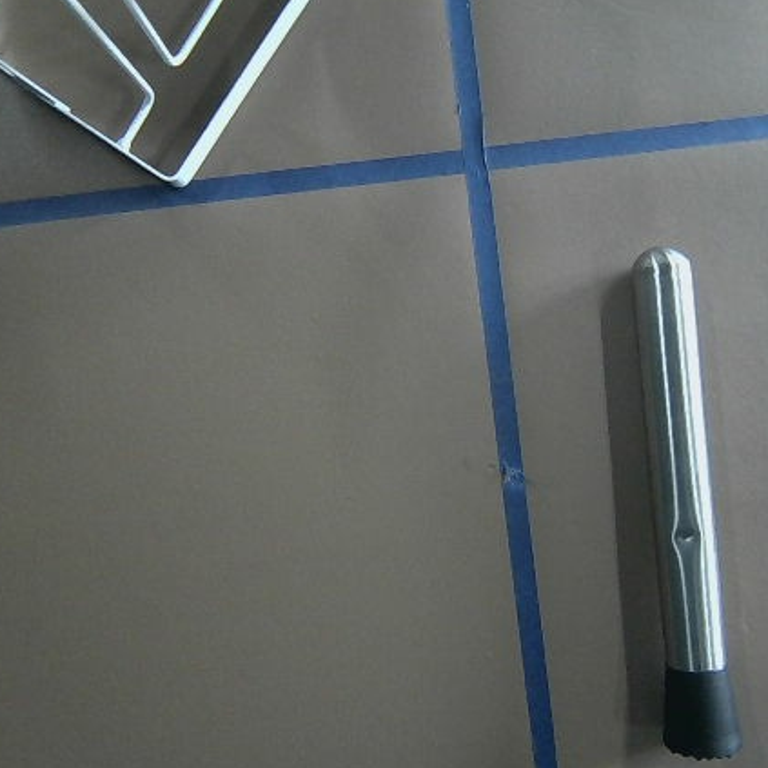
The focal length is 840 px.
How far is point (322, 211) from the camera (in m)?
0.352
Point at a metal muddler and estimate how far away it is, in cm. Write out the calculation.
Position in the image: (701, 728)
Edges: (670, 250), (703, 757)
Size in pixels = sqrt((703 - 670)^2 + (757 - 250)^2) = 508 px
Physical size: about 20.8 cm
Distance = focal length * physical size / size in pixels = 840 * 20.8 / 508 = 34.4 cm
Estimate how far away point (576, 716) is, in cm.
36.3
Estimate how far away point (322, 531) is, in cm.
35.6
